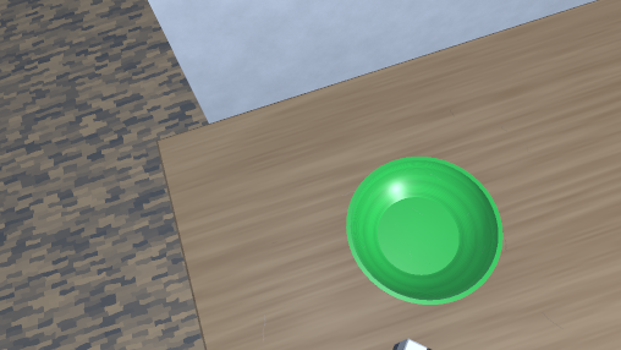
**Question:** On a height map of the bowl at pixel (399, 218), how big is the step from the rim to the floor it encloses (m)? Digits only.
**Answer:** 0.024

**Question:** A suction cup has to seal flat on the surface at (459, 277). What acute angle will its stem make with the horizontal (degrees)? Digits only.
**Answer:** 50

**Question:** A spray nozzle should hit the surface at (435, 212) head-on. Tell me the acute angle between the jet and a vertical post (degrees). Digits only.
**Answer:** 0

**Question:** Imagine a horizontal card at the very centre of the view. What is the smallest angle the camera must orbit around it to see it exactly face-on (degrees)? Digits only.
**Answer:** 21

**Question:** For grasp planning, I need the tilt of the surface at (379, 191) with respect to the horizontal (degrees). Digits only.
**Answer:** 42

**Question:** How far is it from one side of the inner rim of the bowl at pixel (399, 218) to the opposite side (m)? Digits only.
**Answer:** 0.103

